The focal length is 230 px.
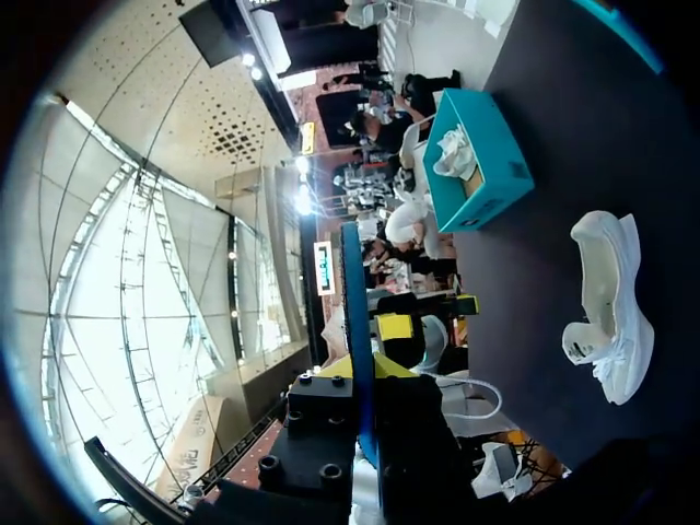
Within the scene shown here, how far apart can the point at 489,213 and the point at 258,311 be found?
680.5cm

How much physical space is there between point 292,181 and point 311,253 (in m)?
2.460

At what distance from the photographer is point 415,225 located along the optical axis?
226.4cm

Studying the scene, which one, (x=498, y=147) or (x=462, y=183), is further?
(x=462, y=183)

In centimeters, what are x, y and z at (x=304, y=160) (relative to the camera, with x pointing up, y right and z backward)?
(326.6, -183.9, -619.0)

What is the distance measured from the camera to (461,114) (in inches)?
16.00

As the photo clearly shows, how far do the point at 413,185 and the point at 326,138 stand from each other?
3.267 meters

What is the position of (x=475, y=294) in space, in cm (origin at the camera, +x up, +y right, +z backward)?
(-9.9, 42.2, -81.6)

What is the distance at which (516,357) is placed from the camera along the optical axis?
0.523 metres

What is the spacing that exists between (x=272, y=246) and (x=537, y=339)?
6.965m

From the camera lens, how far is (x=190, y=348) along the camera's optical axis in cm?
375.8

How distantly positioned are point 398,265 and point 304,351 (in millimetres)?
5700

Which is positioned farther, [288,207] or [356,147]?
[288,207]

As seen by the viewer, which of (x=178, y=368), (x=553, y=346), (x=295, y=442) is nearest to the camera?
(x=295, y=442)

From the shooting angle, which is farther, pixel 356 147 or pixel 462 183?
pixel 356 147

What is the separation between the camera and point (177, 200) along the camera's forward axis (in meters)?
4.030

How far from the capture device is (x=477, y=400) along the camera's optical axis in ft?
2.928

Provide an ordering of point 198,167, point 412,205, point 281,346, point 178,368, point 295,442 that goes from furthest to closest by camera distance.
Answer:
1. point 281,346
2. point 198,167
3. point 178,368
4. point 412,205
5. point 295,442

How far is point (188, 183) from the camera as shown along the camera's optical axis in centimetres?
431.1

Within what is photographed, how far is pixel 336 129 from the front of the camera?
557.1 cm

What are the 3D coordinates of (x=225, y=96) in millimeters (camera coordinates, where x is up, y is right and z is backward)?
(4196, -3409, -3619)

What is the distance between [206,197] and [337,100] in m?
4.453

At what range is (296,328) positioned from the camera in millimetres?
7239
